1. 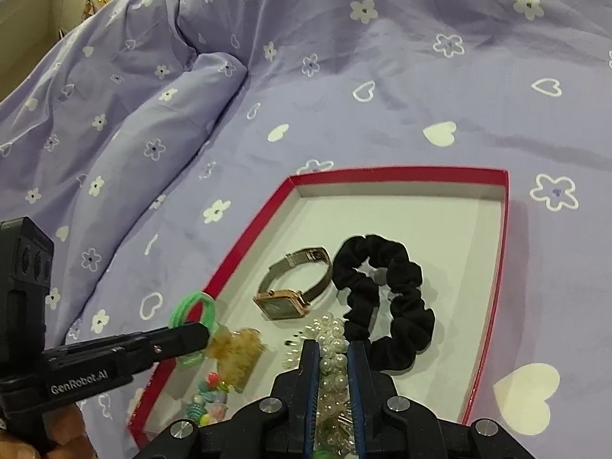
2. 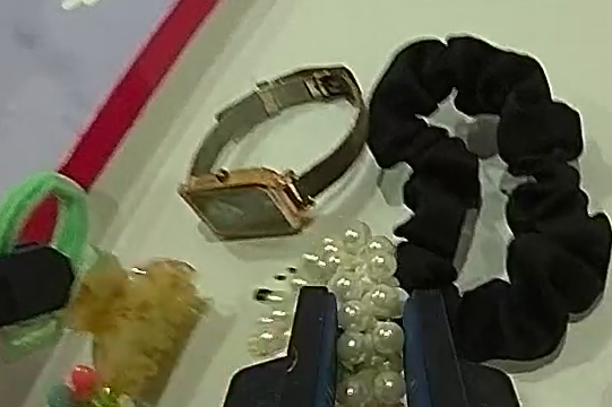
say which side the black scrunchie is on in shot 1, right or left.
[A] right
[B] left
[A] right
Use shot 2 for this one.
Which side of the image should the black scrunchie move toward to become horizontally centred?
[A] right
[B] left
[B] left
